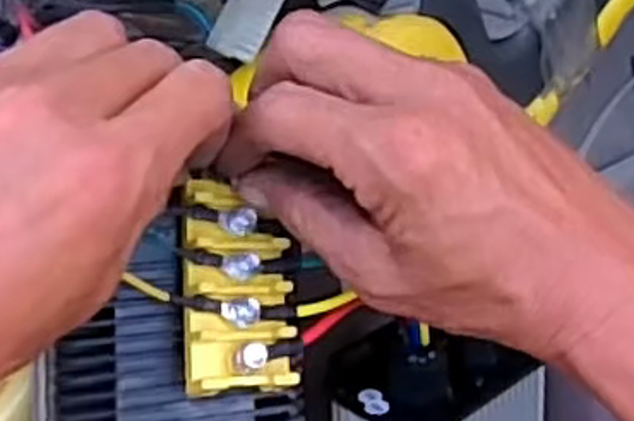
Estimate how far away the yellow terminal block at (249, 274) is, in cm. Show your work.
Edge pixels: (211, 178), (218, 394)
Physical size ≈ 7.6 cm
Size in pixels = √((218 − 211)² + (394 − 178)²) = 216 px
Focal length ≈ 1050 px
Depth = focal length × physical size / size in pixels = 1050 × 7.6 / 216 = 36.9 cm
